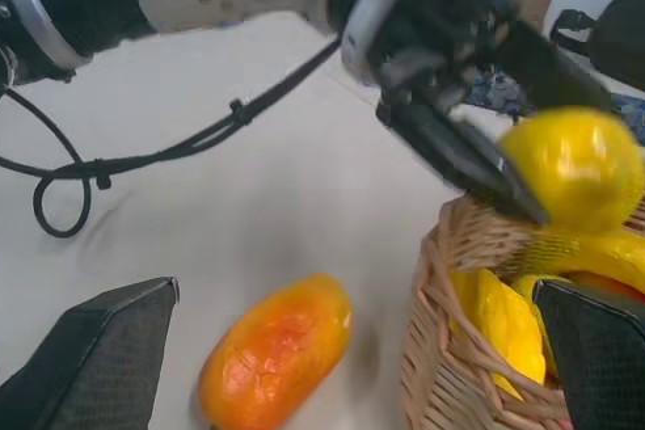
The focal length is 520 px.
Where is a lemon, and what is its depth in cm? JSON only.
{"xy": [577, 156], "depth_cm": 18.4}
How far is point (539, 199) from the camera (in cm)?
18.9
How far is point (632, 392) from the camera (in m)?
0.071
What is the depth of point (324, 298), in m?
0.289
